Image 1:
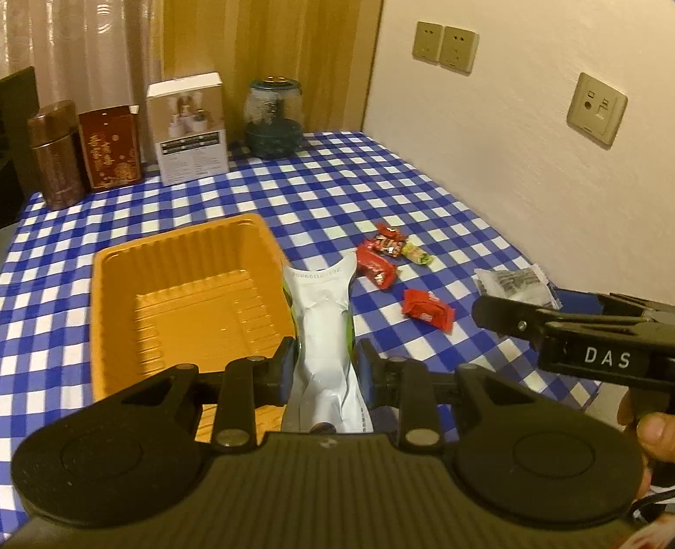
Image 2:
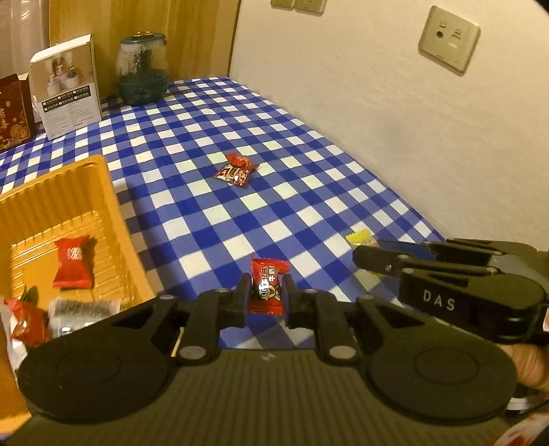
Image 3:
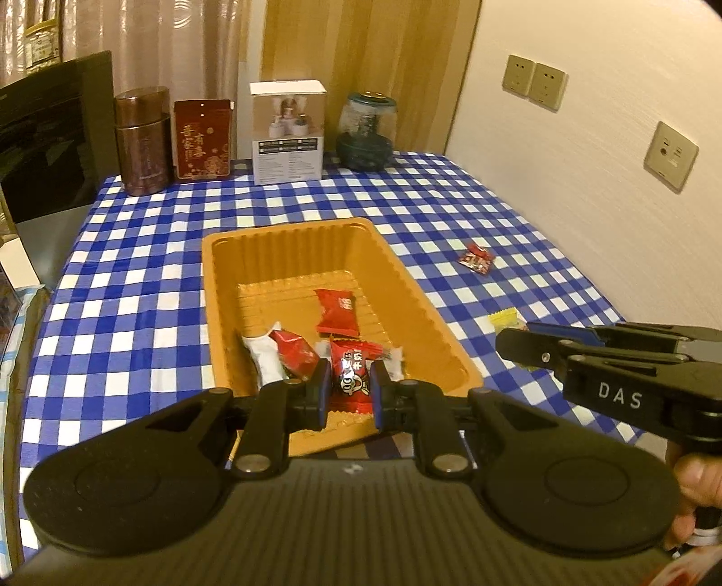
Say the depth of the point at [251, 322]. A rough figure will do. 0.37 m.
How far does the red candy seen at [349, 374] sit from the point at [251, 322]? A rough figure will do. 0.25 m.
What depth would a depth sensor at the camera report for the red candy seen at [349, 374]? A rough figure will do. 0.15 m.
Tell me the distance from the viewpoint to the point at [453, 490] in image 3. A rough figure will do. 0.05 m.
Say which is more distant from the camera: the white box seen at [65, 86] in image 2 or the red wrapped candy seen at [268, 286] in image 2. The white box.
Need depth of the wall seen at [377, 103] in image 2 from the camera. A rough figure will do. 0.39 m.
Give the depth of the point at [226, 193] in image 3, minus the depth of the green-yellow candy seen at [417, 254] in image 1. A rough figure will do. 0.11 m.
